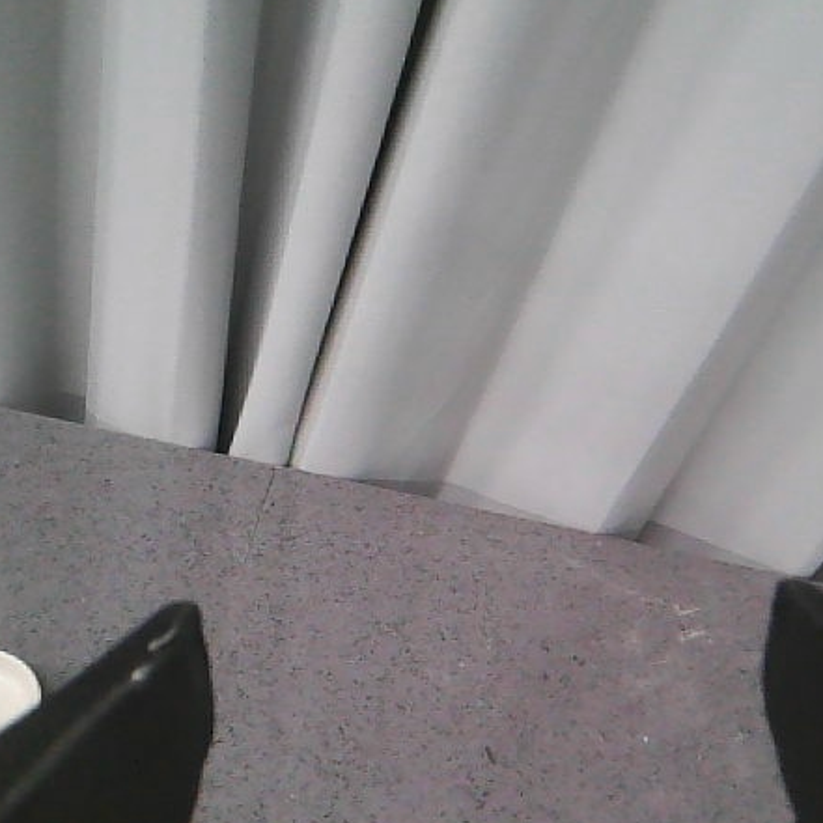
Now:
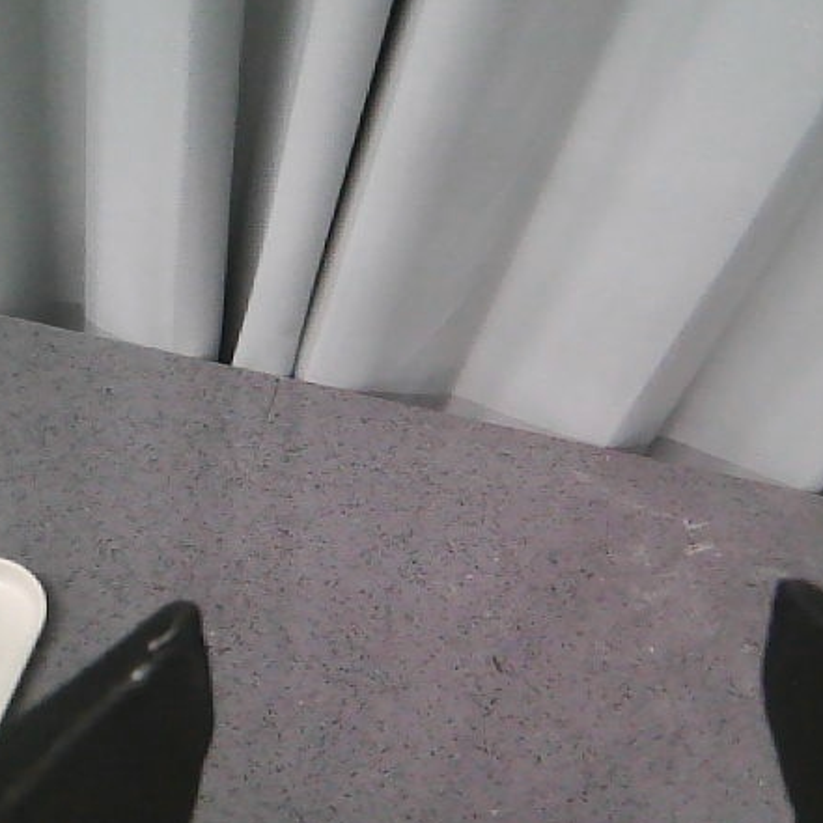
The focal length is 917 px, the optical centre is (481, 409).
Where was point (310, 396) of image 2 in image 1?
[305, 485]
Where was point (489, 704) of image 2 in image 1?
[482, 796]
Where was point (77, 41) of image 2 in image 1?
[89, 152]
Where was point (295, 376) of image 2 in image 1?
[291, 464]
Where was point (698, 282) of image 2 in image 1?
[682, 372]
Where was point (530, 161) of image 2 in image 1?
[518, 259]
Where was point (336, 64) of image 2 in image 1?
[334, 172]
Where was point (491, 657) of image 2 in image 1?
[484, 748]
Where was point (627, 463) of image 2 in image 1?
[618, 549]
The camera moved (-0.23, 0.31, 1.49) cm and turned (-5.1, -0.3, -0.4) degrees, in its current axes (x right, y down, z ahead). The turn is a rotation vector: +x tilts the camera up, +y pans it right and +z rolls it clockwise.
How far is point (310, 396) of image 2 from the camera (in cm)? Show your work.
Match in image 1: (305, 485)
Lens distortion: small
With the camera's turn undone = (305, 485) rotated by (5.1, 0.3, 0.4) degrees = (310, 402)
Shift in y = 402 - 396 = 6 px, too small to triangulate
Depth ≈ 64.1 cm
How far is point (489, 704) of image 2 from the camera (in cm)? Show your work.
Match in image 1: (482, 796)
Lens distortion: small
With the camera's turn undone = (482, 796) rotated by (5.1, 0.3, 0.4) degrees = (484, 703)
Shift in x = 484 - 489 = -5 px, too small to triangulate
Depth ≈ 52.1 cm
